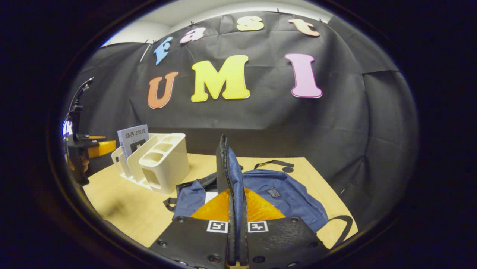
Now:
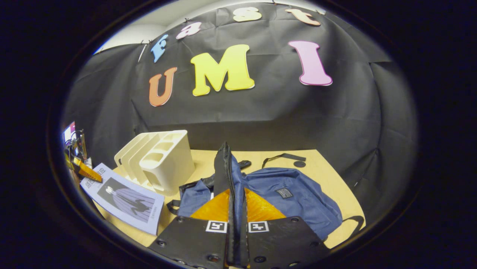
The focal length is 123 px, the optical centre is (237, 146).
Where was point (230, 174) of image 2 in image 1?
[228, 173]
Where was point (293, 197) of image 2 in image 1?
[281, 197]
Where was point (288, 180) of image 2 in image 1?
[276, 182]
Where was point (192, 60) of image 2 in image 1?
[193, 67]
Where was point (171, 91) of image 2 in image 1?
[170, 95]
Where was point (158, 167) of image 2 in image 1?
[158, 166]
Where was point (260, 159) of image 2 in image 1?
[251, 164]
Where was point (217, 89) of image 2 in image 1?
[215, 97]
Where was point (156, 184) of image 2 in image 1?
[154, 182]
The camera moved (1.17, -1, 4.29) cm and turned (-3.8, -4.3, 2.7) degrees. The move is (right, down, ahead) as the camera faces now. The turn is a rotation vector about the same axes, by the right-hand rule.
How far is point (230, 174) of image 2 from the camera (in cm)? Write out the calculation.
In image 1: (228, 173)
Lens distortion: too large to triangulate
Depth by eye: about 14.3 cm
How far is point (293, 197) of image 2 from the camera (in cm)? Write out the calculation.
In image 1: (281, 197)
Lens distortion: too large to triangulate
Depth by eye: about 27.2 cm
